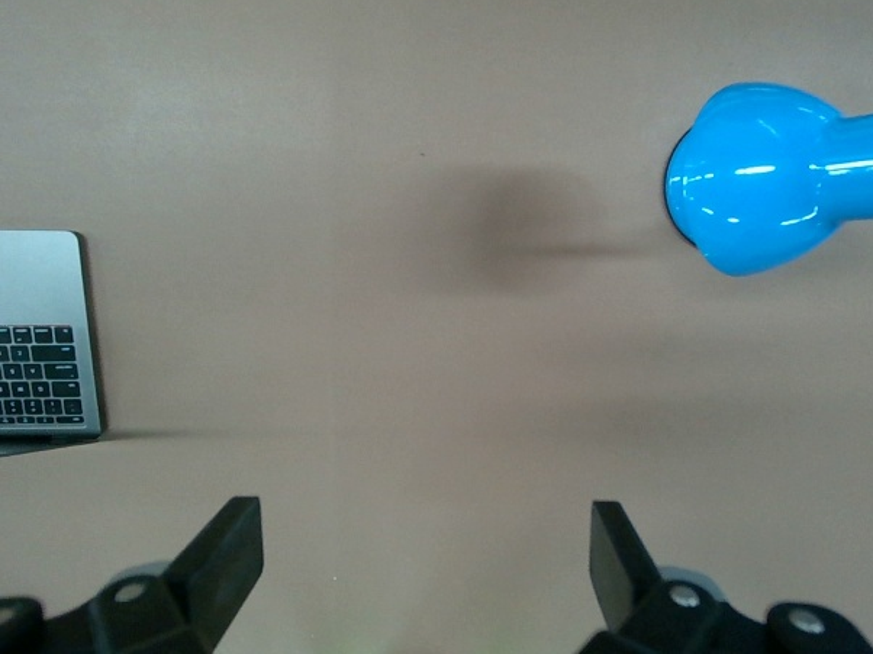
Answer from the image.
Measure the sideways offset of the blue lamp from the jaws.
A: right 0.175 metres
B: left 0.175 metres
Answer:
A
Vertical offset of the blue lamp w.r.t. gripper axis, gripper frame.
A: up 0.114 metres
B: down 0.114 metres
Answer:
A
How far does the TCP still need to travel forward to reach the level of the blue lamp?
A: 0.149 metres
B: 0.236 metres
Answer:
A
